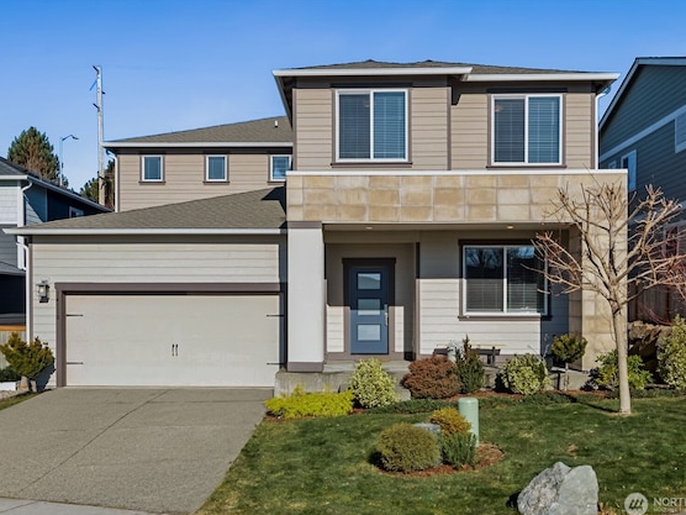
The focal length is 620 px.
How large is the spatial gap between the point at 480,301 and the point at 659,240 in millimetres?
7640

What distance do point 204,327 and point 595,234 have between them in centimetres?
815

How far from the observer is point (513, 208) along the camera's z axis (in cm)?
1183

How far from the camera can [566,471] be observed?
19.2 feet

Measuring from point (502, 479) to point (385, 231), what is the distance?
7.49m

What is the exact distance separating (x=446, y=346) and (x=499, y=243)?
2.50 meters

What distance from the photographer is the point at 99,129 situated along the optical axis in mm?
32858

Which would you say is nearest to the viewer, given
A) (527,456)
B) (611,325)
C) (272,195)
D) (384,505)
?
(384,505)

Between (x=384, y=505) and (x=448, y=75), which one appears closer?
(x=384, y=505)

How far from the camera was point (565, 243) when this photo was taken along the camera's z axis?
42.9 feet

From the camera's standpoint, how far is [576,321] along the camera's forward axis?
487 inches

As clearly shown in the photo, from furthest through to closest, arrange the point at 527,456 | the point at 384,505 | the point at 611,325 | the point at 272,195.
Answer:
the point at 272,195, the point at 611,325, the point at 527,456, the point at 384,505

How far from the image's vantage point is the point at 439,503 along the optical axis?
6312 mm

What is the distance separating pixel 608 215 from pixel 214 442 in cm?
676

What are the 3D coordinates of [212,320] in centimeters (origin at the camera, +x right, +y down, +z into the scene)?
(-278, 134, 1326)

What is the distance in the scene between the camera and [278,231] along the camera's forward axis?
509 inches

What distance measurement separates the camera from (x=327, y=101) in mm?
12514

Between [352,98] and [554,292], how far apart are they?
19.5 feet

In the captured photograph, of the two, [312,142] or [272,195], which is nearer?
[312,142]

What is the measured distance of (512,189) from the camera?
11.8m

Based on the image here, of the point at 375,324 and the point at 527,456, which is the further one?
the point at 375,324

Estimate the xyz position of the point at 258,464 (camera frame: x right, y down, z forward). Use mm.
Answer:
(-1079, 2646, 7913)

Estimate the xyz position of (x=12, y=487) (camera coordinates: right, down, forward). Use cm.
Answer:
(-396, 275, 743)
